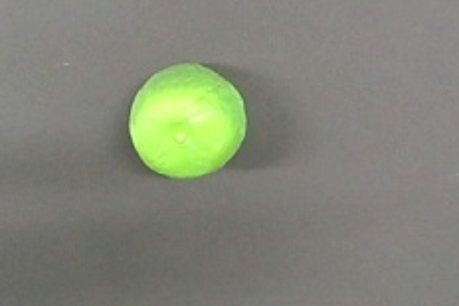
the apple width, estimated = 8 centimeters.
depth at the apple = 48 centimeters.
